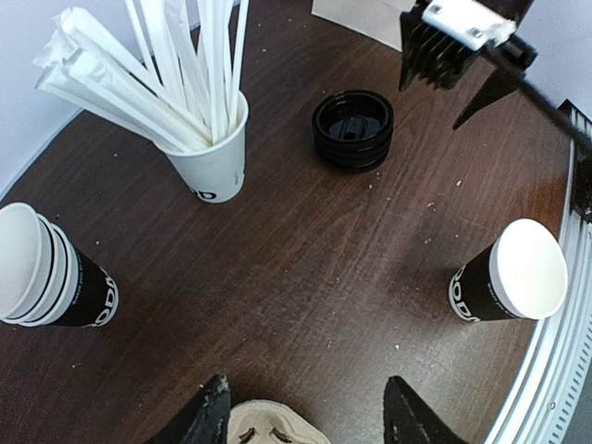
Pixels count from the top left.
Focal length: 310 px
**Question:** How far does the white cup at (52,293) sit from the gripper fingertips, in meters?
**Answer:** about 0.199 m

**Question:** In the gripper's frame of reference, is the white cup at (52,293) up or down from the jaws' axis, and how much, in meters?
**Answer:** down: 0.025 m

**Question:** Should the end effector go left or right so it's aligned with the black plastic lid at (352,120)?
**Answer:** right

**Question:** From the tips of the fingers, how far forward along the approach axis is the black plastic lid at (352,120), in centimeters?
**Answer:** about 29.3 cm

